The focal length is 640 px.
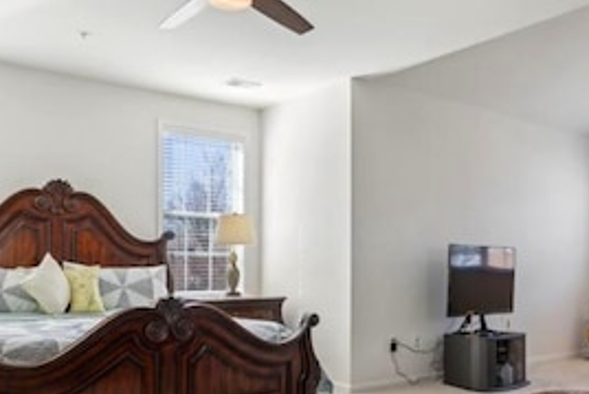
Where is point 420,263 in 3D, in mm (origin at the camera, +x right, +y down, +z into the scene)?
(1155, 623, 5812)

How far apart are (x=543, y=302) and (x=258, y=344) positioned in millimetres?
4397

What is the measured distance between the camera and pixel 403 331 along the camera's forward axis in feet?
18.4

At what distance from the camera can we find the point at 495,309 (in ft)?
19.3

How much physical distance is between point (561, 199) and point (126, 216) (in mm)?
4807

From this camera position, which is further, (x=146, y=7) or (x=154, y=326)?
(x=146, y=7)

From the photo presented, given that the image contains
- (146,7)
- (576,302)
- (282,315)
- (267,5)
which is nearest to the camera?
(267,5)

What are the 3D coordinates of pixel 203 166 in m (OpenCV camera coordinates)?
(-0.86, -0.26, 6.14)

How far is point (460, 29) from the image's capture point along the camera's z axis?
4.43 m

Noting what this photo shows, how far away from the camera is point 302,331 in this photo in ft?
13.0

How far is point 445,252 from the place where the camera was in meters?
6.01

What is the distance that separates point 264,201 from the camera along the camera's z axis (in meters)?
6.36

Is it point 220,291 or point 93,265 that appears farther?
point 220,291

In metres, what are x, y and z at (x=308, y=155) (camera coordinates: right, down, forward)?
(0.13, -0.35, 5.91)

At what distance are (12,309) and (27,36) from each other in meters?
1.88

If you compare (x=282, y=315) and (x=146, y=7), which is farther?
(x=282, y=315)

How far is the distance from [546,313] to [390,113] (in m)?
3.04

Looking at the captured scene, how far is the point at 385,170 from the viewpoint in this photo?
5.65 meters

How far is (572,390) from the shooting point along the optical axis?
17.4 feet

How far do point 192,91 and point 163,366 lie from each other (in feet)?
10.2

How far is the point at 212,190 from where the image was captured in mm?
6161

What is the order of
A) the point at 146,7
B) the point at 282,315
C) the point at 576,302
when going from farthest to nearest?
the point at 576,302
the point at 282,315
the point at 146,7

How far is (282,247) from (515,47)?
8.85 ft
